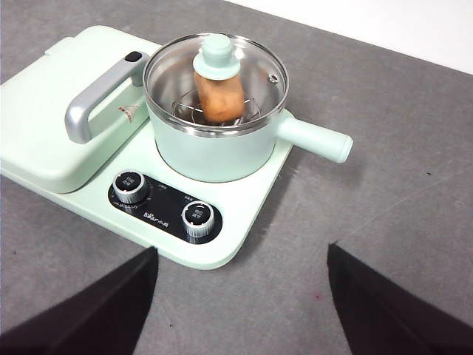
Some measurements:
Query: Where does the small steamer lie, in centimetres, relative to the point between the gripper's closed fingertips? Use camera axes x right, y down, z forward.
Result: (-3.3, -5.5, 21.9)
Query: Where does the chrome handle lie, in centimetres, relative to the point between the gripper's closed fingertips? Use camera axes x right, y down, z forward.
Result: (-15.6, -11.4, 23.5)
